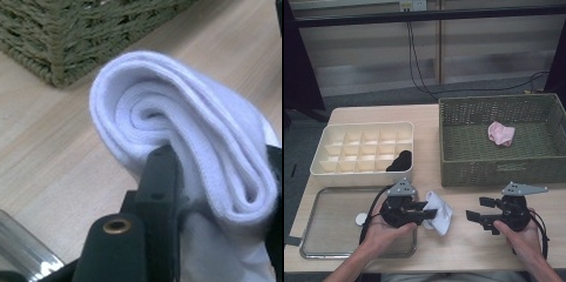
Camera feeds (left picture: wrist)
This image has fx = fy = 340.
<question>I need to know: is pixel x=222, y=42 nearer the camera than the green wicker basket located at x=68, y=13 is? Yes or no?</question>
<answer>No</answer>
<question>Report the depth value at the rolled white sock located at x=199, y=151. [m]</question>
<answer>Maybe 0.089 m.</answer>
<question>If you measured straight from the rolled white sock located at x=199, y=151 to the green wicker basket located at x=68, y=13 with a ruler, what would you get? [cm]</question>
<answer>approx 10.7 cm</answer>
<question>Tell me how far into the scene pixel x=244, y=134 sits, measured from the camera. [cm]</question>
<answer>Roughly 8.5 cm from the viewpoint.</answer>
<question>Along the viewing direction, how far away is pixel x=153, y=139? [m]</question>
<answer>Around 0.100 m.</answer>
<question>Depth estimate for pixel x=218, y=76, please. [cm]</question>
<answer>22.1 cm or so.</answer>
